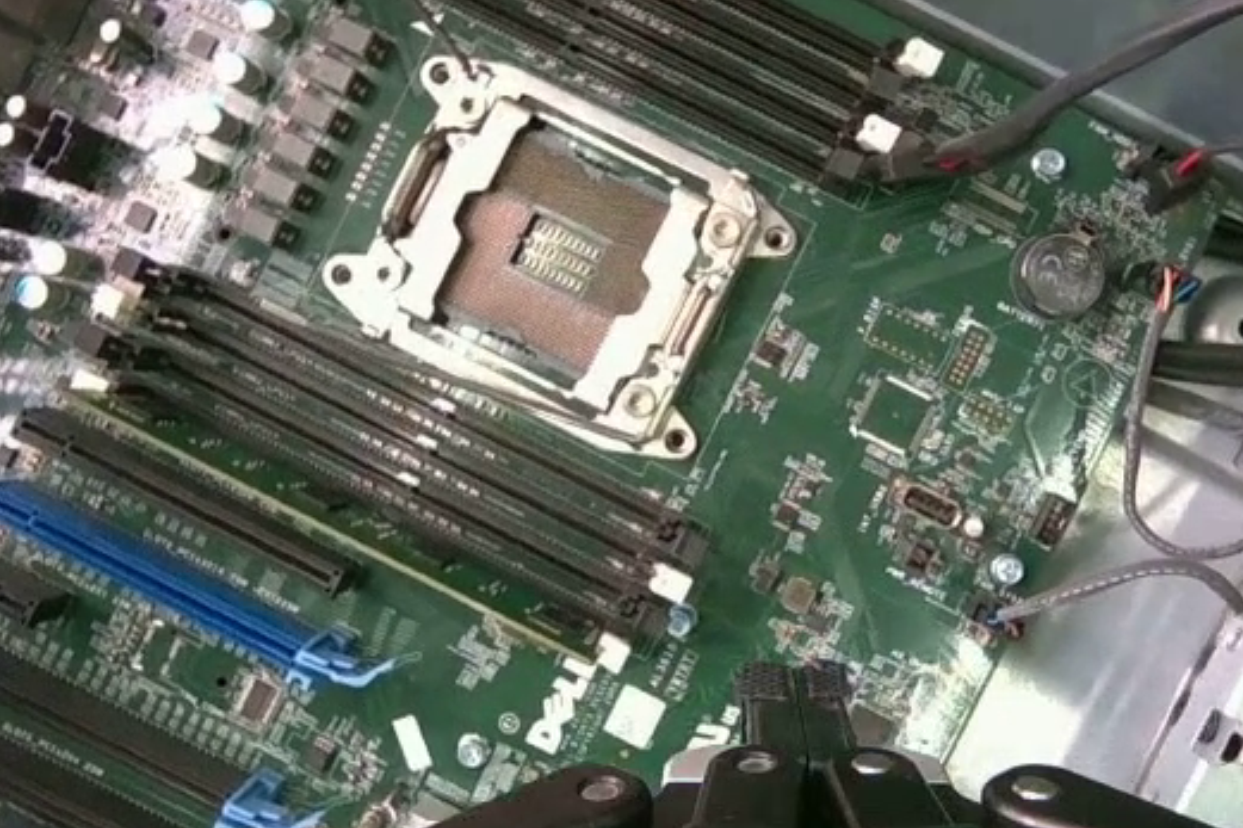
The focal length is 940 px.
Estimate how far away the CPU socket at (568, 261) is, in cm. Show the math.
True span ≈ 8.6 cm
Edges: (399, 178), (709, 331)
Span in pixels = √((709 - 399)² + (331 - 178)²) = 346 px
Distance from the camera = focal length × true span / span in pixels = 940 × 8.6 / 346 = 23.4 cm
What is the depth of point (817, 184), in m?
0.233
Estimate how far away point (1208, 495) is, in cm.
25.0
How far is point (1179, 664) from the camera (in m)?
0.248
